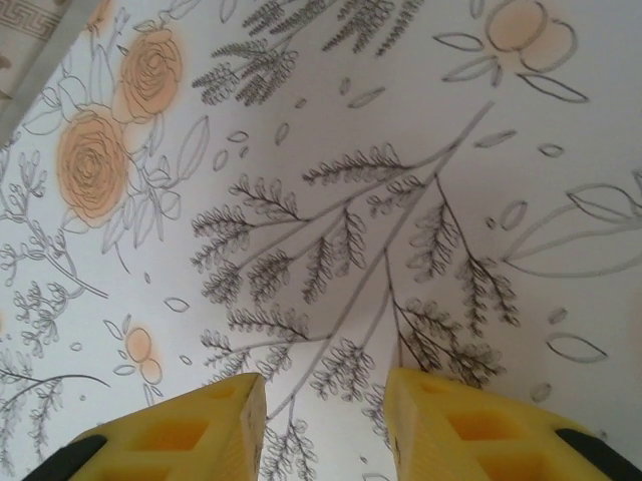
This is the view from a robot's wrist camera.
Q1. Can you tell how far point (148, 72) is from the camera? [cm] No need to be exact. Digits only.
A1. 12

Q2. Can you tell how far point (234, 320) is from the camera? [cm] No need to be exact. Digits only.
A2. 11

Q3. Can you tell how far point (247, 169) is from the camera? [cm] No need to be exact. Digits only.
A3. 11

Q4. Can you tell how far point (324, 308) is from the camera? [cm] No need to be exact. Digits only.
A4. 10

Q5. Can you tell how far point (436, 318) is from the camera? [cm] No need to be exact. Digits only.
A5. 9

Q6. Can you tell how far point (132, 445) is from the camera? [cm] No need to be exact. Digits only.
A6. 6

